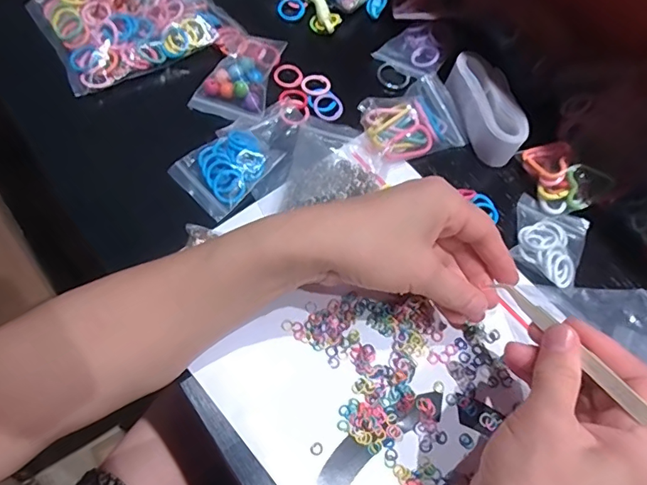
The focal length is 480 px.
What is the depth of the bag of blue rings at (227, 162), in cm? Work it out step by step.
Edge pixels: (193, 199), (292, 103)
Actual size ≈ 10.9 cm
Size in pixels = √((292 − 193)² + (199 − 103)²) = 138 px
Distance from the camera = focal length × actual size / size in pixels = 480 × 10.9 / 138 = 37.9 cm
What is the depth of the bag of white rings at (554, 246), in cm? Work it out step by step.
Edge pixels: (571, 215), (551, 285)
Actual size ≈ 5.8 cm
Size in pixels = √((571 − 551)² + (285 − 215)²) = 73 px
Distance from the camera = focal length × actual size / size in pixels = 480 × 5.8 / 73 = 38.1 cm
